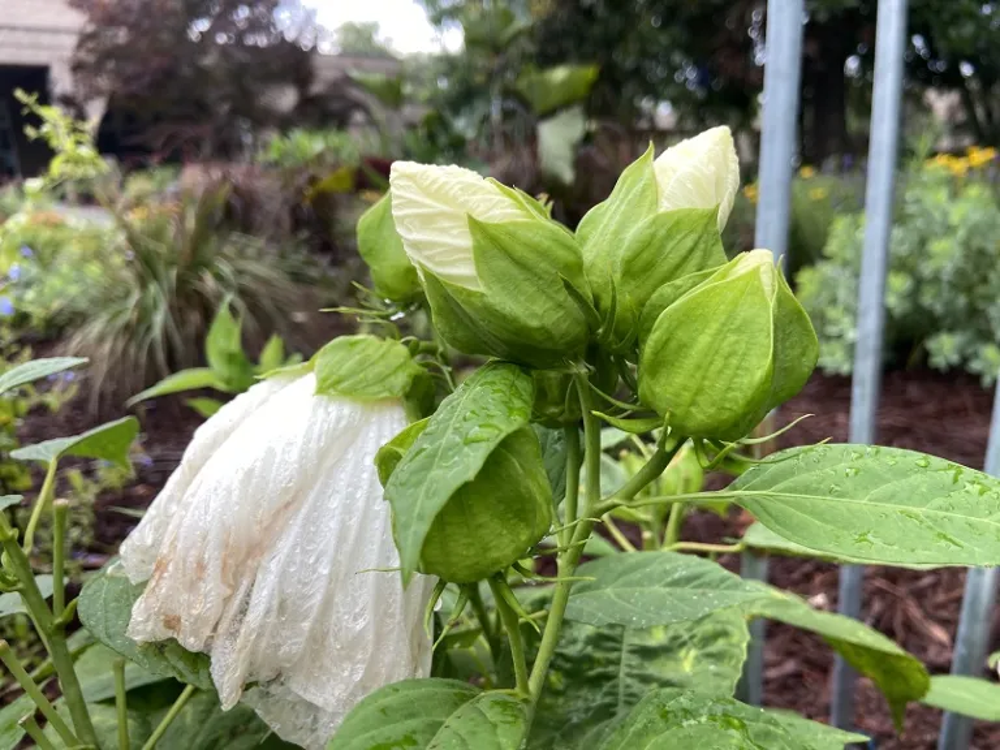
Planning a pinch grasp on the green flower bud at <658, 224>: how wide is it in centimeters? Leave out the unit. 4
Please work out how wide the furled white petal at <445, 216> is. [centimeters] Leave out the unit. 3
Tell me the actual length of the green flower bud at <658, 224>. [centimeters] Leave out the unit. 7
So how far is the furled white petal at <445, 216> from the green flower bud at <658, 224> in centimeters? Leave out the unit. 6
Who's closer to the camera, the vertical metal post at <757, 636> or the small green leaflet at <453, 452>? small green leaflet
what is distance of the furled white petal at <445, 216> to the camera
[centimeters] Leave out the unit. 35
